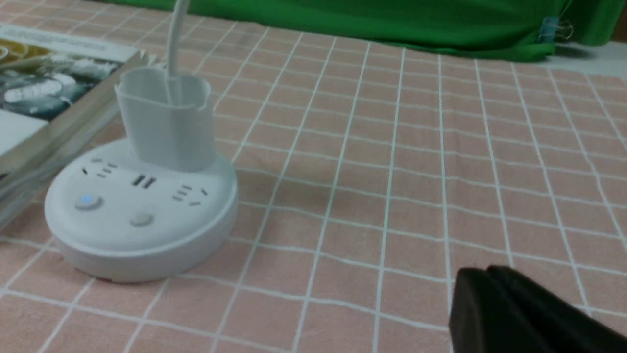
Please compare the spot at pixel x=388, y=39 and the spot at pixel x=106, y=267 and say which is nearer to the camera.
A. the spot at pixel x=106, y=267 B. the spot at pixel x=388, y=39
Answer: A
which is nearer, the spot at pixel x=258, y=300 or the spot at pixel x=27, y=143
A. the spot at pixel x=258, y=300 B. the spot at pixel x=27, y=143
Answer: A
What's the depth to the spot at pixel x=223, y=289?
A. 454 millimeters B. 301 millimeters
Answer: B
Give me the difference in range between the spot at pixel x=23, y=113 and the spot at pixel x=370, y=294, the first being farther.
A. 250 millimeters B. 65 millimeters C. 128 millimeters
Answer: B
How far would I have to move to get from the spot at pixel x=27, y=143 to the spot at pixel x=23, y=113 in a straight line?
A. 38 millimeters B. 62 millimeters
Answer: A
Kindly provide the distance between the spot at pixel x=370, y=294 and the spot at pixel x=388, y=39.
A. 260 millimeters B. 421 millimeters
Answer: B
